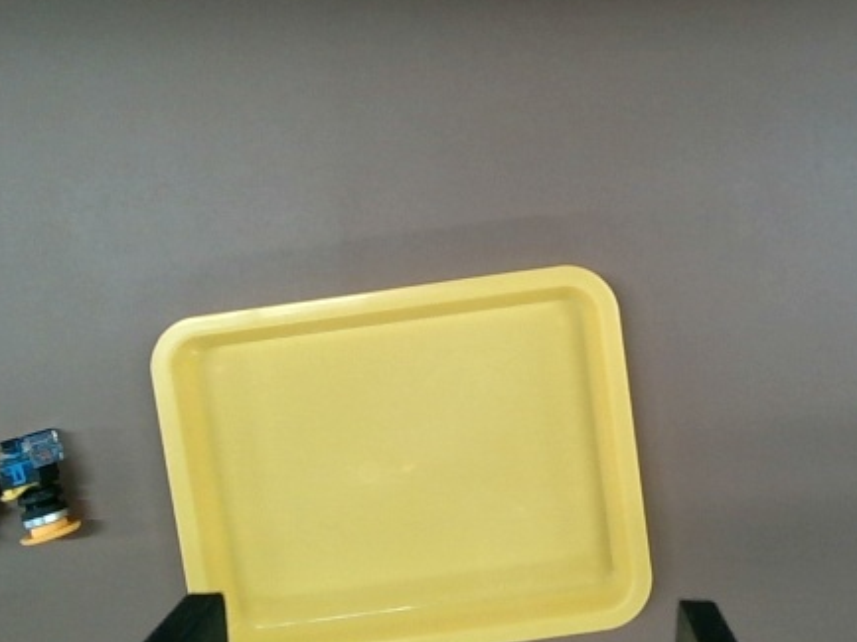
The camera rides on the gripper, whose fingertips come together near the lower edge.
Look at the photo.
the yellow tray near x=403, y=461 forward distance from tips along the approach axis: 15.8 inches.
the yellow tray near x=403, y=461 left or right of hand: Left.
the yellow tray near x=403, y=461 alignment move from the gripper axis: Left: 2.6 inches; down: 3.1 inches.
